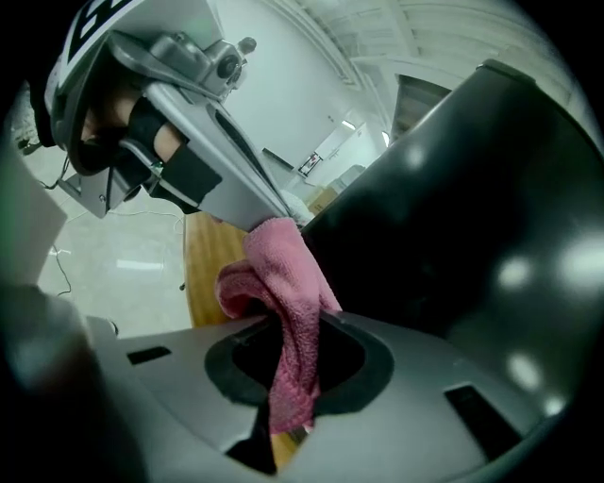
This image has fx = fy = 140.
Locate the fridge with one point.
not in frame
Check if the cloth is closer to camera than the surface at (303, 114). (Y/N)
Y
